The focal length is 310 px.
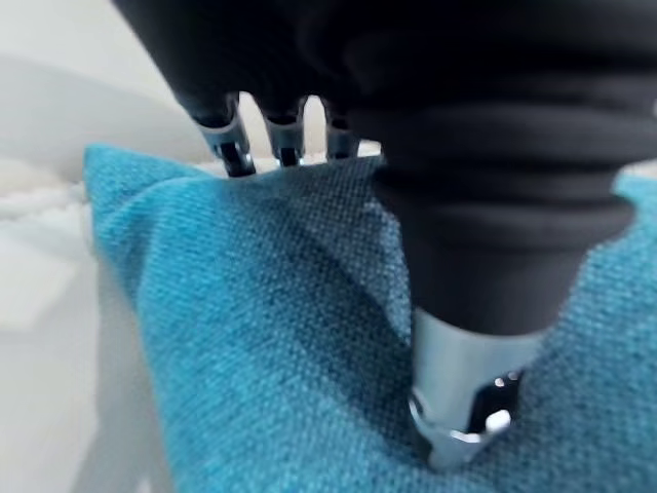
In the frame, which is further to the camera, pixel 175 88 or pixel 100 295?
pixel 100 295

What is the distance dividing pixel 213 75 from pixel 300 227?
53 millimetres

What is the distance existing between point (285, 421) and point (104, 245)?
0.104 meters

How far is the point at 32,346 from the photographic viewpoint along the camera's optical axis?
109mm

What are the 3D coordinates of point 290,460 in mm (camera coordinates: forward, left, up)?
(88, 13, -58)

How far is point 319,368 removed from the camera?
97 mm

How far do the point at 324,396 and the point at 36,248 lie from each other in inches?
5.02

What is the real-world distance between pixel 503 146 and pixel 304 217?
7.6 centimetres

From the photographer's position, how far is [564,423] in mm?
80

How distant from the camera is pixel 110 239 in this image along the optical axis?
12.8cm

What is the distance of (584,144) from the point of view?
44 millimetres

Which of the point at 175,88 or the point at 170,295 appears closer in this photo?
the point at 175,88

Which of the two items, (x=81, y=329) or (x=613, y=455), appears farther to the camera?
(x=81, y=329)

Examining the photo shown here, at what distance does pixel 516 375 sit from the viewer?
0.223ft

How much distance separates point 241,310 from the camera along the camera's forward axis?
0.107 m

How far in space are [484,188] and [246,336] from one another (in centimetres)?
8.4

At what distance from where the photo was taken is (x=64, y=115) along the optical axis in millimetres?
136

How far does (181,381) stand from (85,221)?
84 millimetres

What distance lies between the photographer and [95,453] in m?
0.099

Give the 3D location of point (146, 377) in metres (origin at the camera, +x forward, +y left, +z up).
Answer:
(0.112, 0.069, -0.043)

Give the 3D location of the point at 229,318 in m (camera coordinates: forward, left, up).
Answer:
(0.106, 0.037, -0.021)
